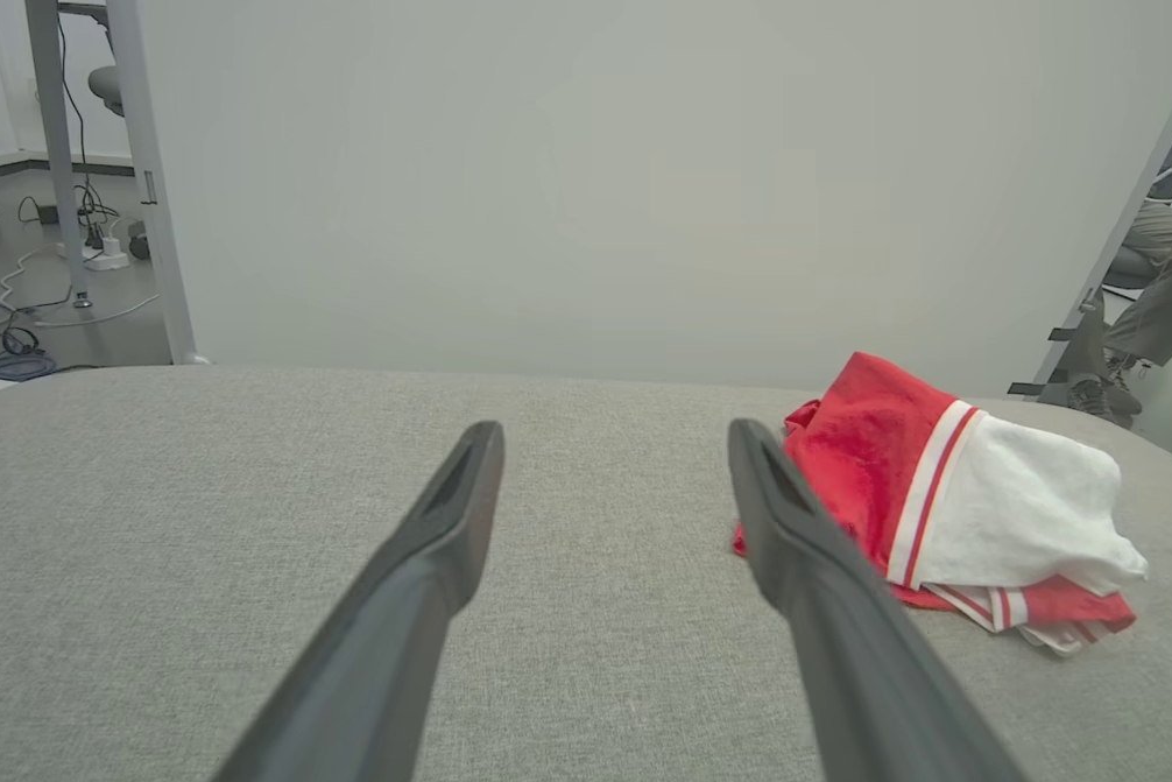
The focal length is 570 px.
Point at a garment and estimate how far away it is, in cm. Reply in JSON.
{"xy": [967, 497], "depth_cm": 29.5}
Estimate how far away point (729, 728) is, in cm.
22.8
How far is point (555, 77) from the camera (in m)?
0.589
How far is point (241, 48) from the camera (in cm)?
54.5
